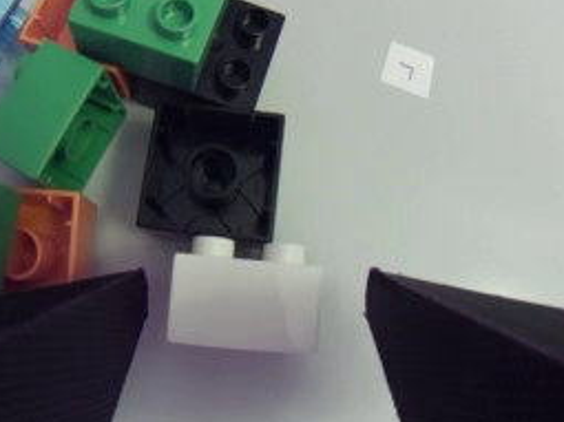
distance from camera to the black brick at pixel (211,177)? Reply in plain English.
The depth of the black brick at pixel (211,177) is 12.1 cm.
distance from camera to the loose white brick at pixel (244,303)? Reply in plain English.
The depth of the loose white brick at pixel (244,303) is 10.1 cm.
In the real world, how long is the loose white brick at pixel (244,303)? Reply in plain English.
The longest visible dimension of the loose white brick at pixel (244,303) is 3.1 cm.
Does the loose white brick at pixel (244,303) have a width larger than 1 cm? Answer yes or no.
yes
